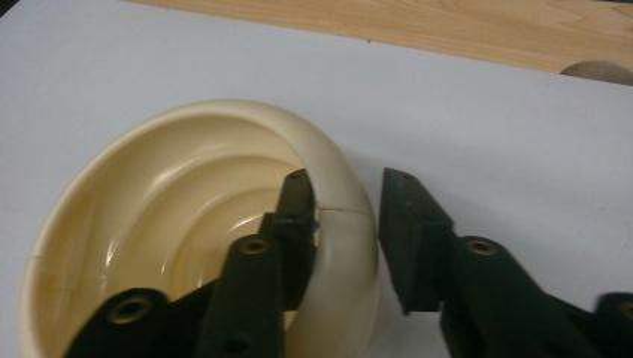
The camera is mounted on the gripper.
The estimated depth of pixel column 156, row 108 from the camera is 0.246 m.
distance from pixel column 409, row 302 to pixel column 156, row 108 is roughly 0.238 m
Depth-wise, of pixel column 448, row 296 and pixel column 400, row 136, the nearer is pixel column 448, row 296.
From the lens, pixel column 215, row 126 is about 0.139 m away.
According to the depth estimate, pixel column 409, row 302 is 0.077 m from the camera.
